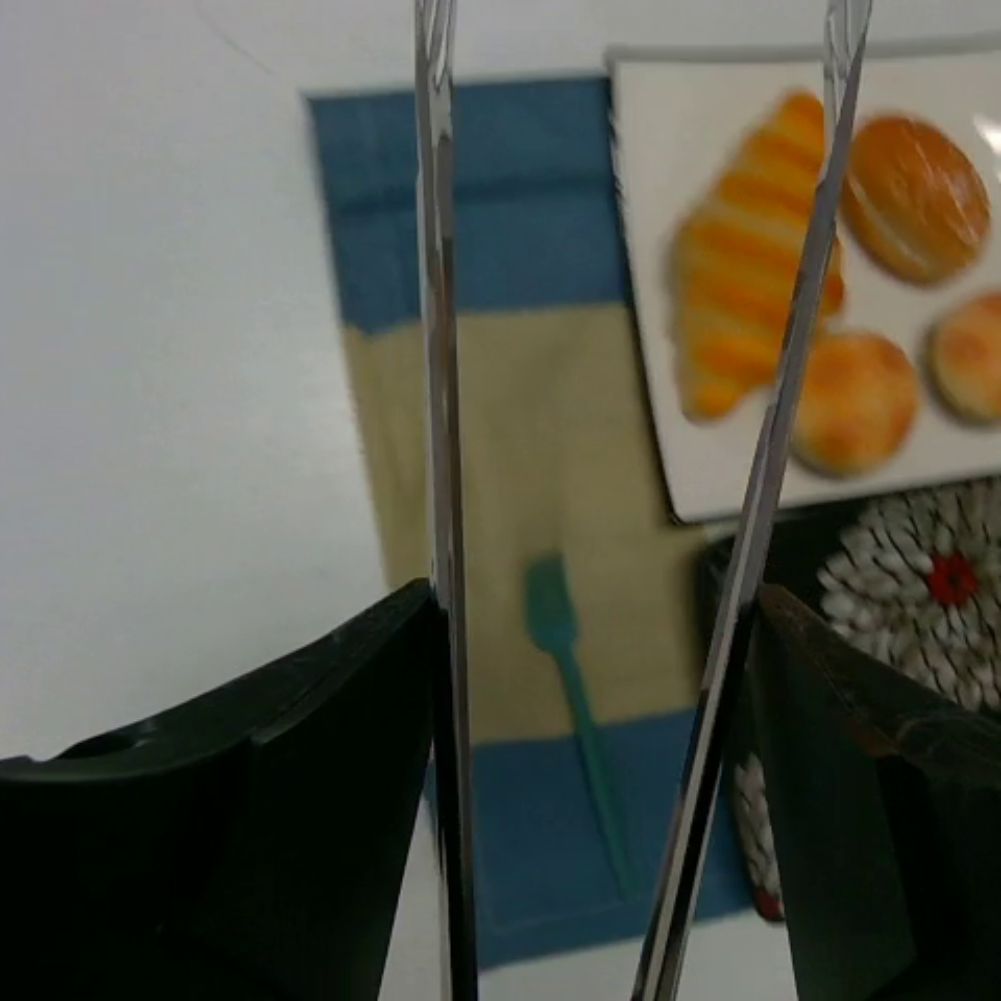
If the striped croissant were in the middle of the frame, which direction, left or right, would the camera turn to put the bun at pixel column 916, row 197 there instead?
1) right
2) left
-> 1)
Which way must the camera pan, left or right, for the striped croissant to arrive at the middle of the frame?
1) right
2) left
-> 1)
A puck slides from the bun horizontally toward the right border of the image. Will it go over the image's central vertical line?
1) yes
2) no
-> 2)
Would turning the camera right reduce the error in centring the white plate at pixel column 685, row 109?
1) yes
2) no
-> 1)
